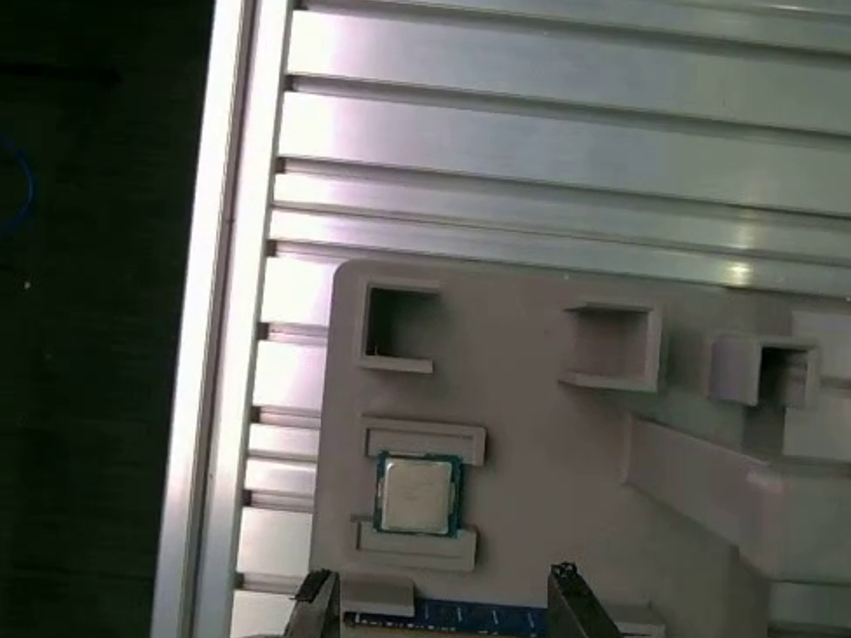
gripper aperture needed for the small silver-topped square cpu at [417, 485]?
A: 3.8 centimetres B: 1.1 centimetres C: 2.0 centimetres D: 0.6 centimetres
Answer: A: 3.8 centimetres
